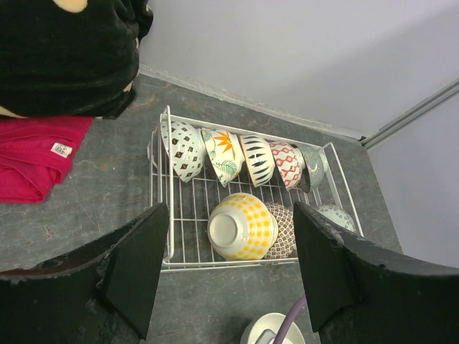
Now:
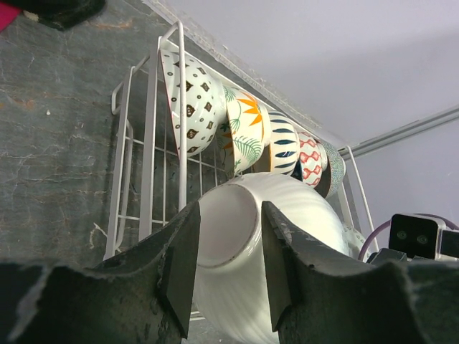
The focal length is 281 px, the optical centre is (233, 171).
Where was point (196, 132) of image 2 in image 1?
[187, 164]
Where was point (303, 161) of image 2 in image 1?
[279, 165]
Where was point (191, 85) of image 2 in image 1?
[178, 140]
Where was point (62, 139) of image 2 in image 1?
[122, 181]
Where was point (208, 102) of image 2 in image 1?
[190, 147]
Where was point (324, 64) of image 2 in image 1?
[306, 79]
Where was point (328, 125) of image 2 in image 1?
[337, 122]
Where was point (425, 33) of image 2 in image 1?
[382, 35]
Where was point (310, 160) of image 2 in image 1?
[285, 163]
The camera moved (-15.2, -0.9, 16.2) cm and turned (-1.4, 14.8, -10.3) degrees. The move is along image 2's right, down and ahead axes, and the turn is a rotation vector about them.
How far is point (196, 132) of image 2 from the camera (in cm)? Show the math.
In image 1: (187, 164)
Lens distortion: small
With the camera's turn undone = (187, 164) rotated by (1.4, -14.8, 10.3) degrees = (111, 141)
Parallax in x = 111 - 196 = -85 px
Pixels from centre = 111 - 233 = -122 px
Depth = (focal length × move right - pixels from centre × move ahead) / parallax = (281 × (-15.2) - (-122) × 16.2) / (-85) = (-4271.2 - (-1976.4)) / (-85) = -2294.8 / (-85) = 27.0 cm
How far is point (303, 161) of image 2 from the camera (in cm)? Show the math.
In image 1: (279, 165)
Lens distortion: small
With the camera's turn undone = (279, 165) rotated by (1.4, -14.8, 10.3) degrees = (207, 160)
Parallax in x = 207 - 303 = -96 px
Pixels from centre = 207 - 233 = -26 px
Depth = (focal length × move right - pixels from centre × move ahead) / parallax = (281 × (-15.2) - (-26) × 16.2) / (-96) = (-4271.2 - (-421.2)) / (-96) = -3850 / (-96) = 40.1 cm
